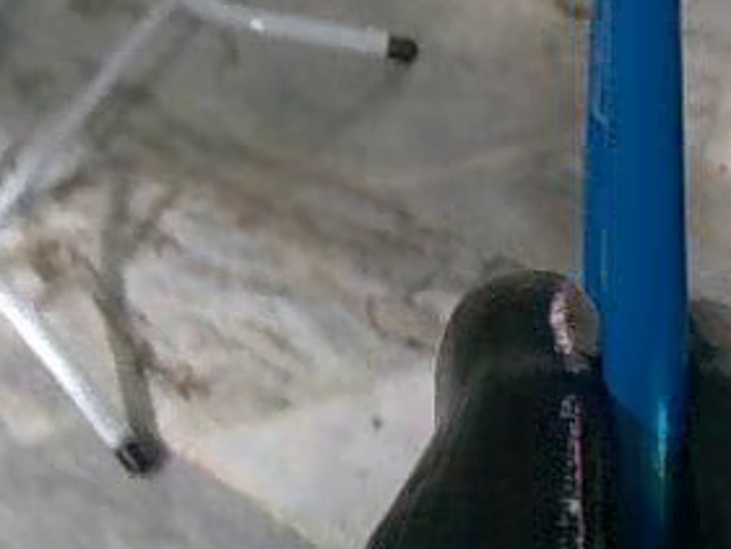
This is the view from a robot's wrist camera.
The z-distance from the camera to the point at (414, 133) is 105 cm.
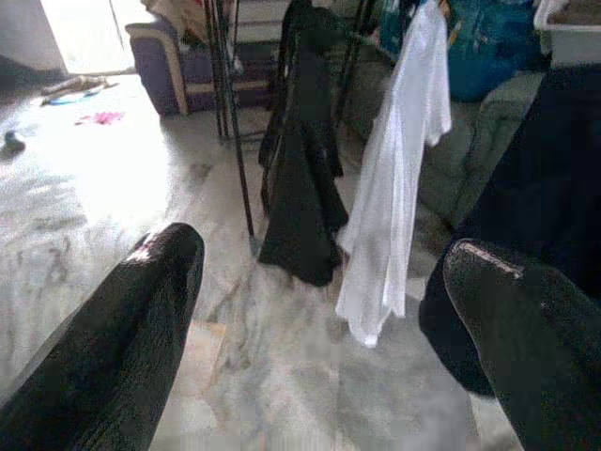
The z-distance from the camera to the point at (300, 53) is 55 cm.
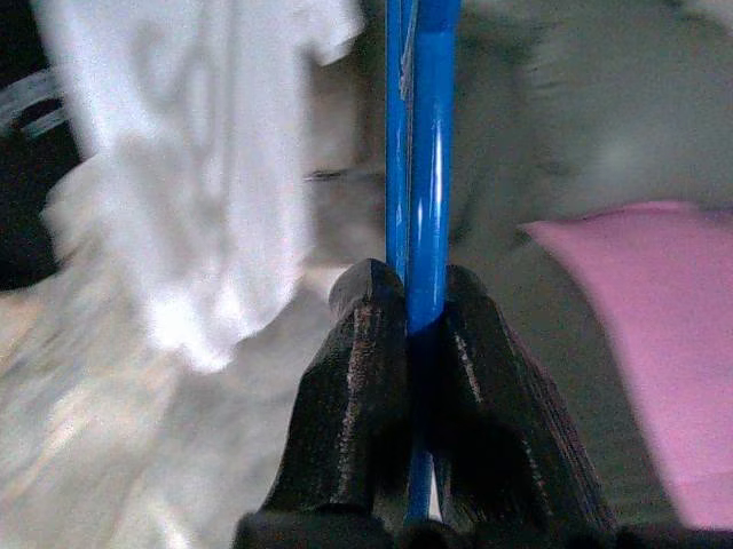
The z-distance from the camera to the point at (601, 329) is 56 cm.
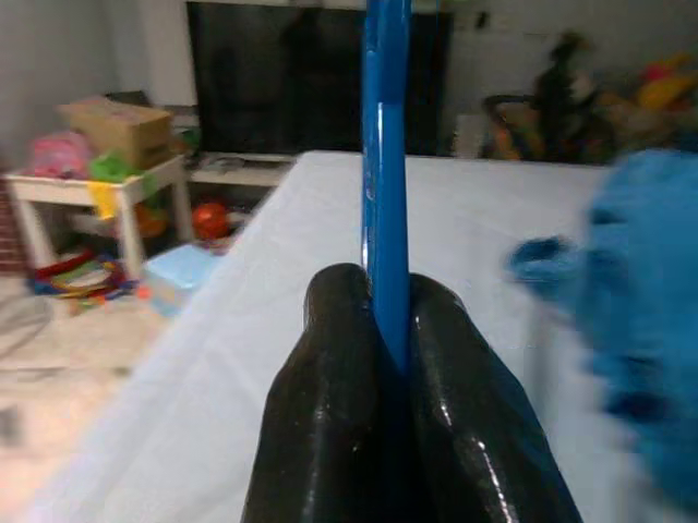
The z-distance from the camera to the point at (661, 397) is 20 cm.
